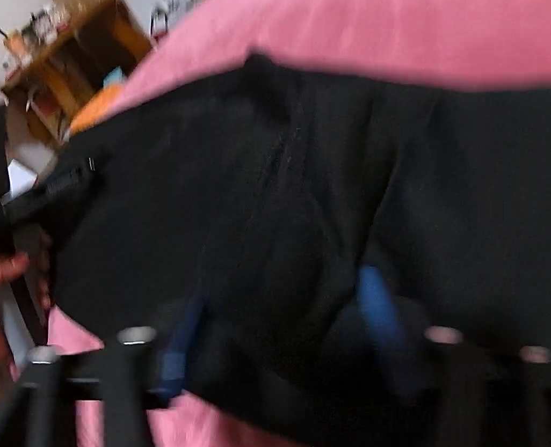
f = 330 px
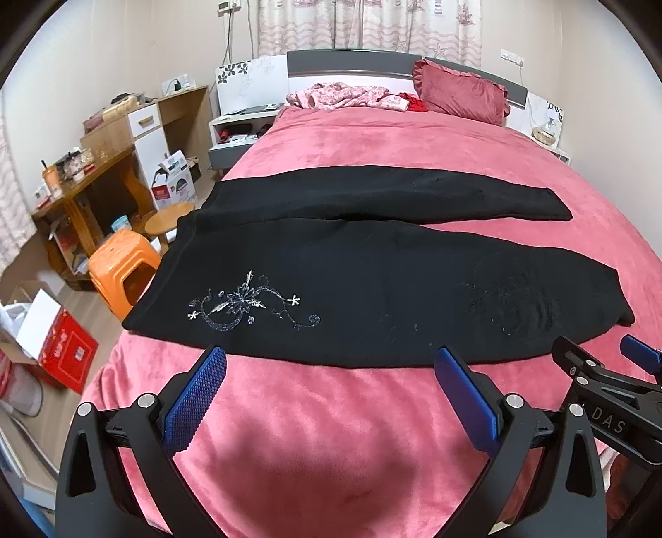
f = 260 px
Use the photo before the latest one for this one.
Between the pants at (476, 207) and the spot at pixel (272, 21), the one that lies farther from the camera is the spot at pixel (272, 21).
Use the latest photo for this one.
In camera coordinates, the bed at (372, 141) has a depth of sixty-five centimetres.
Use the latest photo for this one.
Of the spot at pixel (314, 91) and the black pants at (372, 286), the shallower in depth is the black pants at (372, 286).
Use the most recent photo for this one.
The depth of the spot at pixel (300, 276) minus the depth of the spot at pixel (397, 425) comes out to ten centimetres.
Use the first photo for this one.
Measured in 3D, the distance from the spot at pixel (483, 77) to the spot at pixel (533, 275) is fifteen centimetres.
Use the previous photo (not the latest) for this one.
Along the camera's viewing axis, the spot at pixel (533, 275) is twelve centimetres out.
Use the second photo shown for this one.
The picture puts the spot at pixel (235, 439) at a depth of seventeen centimetres.
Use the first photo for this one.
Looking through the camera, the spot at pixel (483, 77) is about nineteen centimetres away.
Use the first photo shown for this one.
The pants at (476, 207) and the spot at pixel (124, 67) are one hundred fifty-eight centimetres apart.
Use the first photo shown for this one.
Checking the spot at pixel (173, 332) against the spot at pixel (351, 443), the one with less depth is the spot at pixel (173, 332).
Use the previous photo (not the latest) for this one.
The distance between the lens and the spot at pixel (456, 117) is seventeen centimetres.
